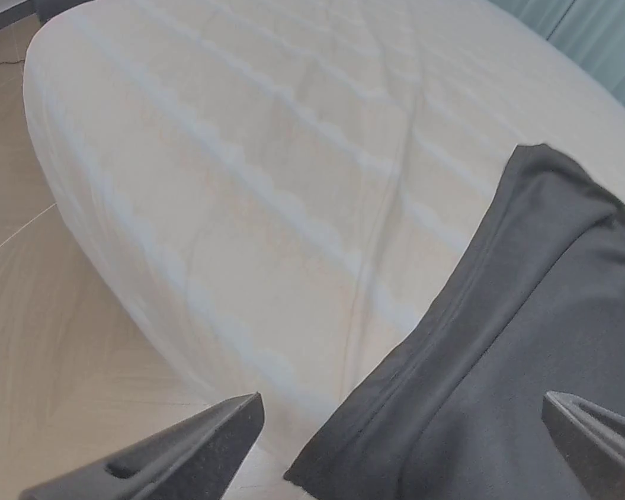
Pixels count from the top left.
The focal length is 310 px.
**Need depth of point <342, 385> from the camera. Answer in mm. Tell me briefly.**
The depth of point <342, 385> is 150 mm.

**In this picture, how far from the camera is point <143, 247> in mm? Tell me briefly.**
The distance between the lens and point <143, 247> is 187 mm.

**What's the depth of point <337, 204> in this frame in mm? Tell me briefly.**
The z-distance from the camera to point <337, 204> is 204 mm.

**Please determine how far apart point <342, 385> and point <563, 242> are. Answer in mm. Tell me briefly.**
From point <342, 385> to point <563, 242> it is 219 mm.

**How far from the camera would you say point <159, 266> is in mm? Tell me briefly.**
The camera depth at point <159, 266> is 182 mm.

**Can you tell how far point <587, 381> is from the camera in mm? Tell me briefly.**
In camera coordinates, point <587, 381> has a depth of 148 mm.

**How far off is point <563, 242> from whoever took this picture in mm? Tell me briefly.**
The photo places point <563, 242> at a depth of 204 mm.

